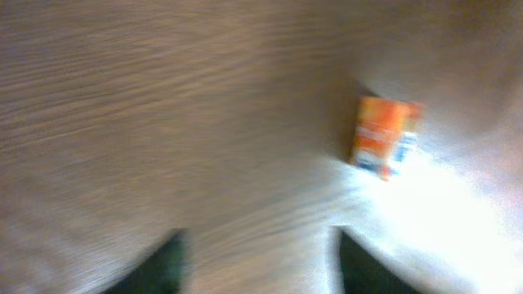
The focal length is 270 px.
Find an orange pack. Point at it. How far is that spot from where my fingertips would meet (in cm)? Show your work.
Where the fingertips would meet: pixel (259, 241), depth ≈ 9.5 cm
Orange pack: pixel (389, 118), depth ≈ 24.0 cm
Ahead = object depth − fingertip depth = 24.0 − 9.5 = 14.5 cm
Right of the fingertips ≈ 11.7 cm
Down from the fingertips ≈ -6.0 cm
Straight-line distance = √(ahead² + right² + down²) = √(14.5² + 11.7² + (-6.0)²) = 19.6 cm
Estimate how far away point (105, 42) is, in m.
0.204
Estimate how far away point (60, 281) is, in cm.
24.1
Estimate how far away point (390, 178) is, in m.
0.245
